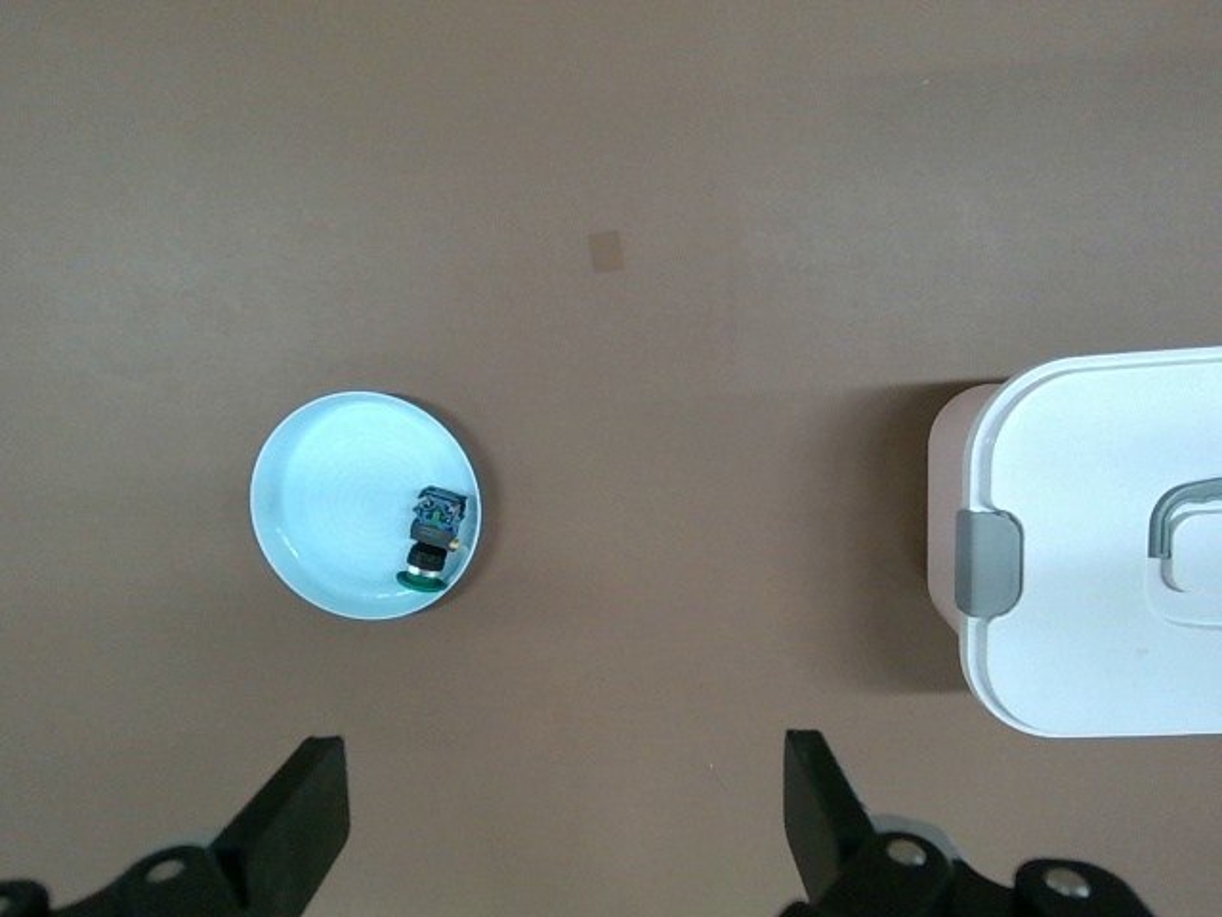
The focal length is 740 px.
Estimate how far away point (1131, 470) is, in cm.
42.8
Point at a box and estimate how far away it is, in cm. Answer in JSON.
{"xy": [1100, 553], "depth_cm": 43.7}
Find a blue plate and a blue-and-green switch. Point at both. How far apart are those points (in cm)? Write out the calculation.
Blue plate: pixel (325, 507), depth ≈ 60.5 cm
Blue-and-green switch: pixel (434, 535), depth ≈ 57.4 cm
Offset in the image plane ≈ 9.9 cm
Depth offset = 60.5 - 57.4 = 3.1 cm
Distance = √(offset in the image plane² + depth offset²) = √(9.9² + 3.1²) = 10.4 cm
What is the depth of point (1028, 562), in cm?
44.3
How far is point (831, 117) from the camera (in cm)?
54.5
